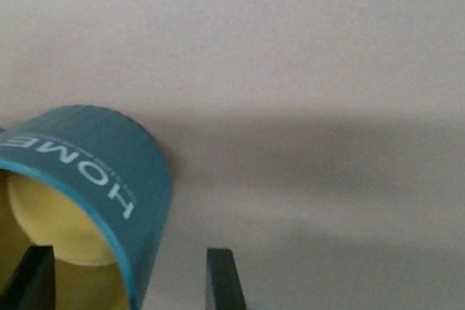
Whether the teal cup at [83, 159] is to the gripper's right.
no
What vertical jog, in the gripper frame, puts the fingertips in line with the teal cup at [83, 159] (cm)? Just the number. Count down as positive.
-3.5
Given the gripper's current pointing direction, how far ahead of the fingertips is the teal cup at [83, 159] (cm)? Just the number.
0.7
